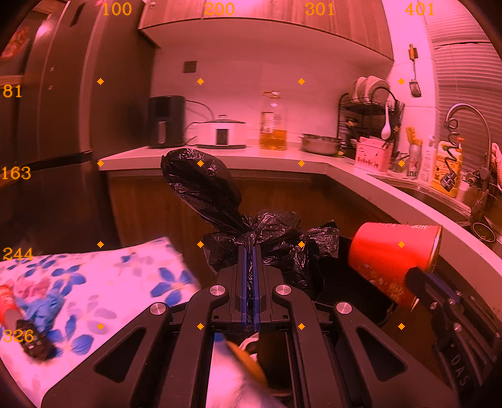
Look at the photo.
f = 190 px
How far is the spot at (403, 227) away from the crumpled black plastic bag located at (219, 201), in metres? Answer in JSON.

{"value_m": 0.157}

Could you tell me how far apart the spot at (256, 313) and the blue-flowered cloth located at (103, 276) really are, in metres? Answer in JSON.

{"value_m": 0.376}

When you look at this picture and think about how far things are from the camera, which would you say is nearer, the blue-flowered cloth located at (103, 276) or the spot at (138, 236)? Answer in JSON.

{"value": "blue-flowered cloth located at (103, 276)"}

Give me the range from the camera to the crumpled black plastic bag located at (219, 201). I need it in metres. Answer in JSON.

{"value_m": 0.126}

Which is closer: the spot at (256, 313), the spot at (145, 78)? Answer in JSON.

{"value": "spot at (256, 313)"}

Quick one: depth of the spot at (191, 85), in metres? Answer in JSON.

{"value_m": 1.058}

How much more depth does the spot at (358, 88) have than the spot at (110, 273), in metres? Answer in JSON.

{"value_m": 0.565}

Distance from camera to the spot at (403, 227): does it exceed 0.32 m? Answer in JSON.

{"value": false}

